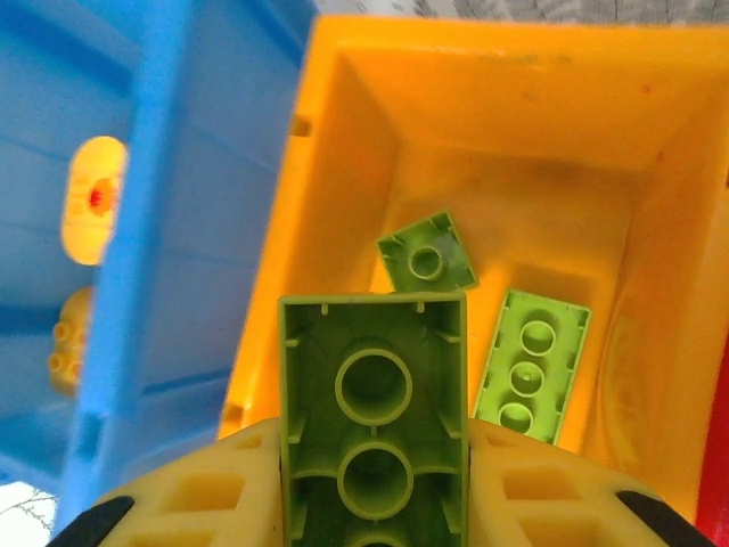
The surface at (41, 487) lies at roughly 18.5 centimetres from the camera.
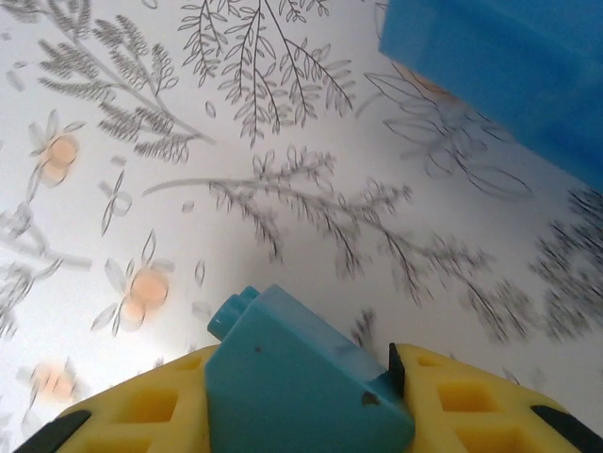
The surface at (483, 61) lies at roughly 7.5 centimetres from the camera.
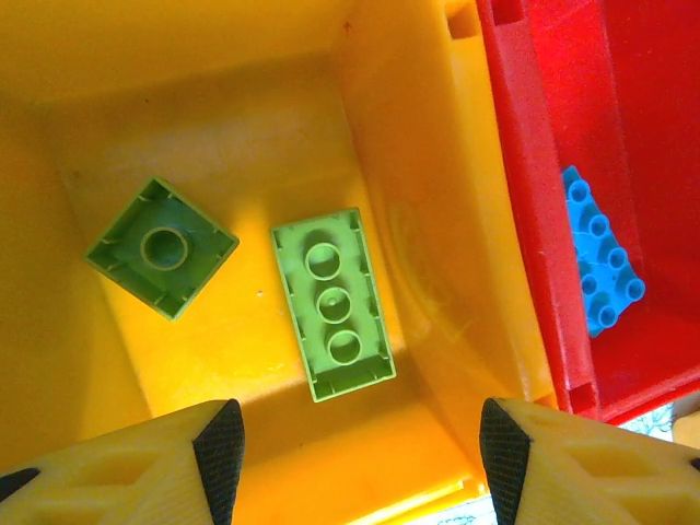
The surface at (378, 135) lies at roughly 13.1 centimetres from the camera.
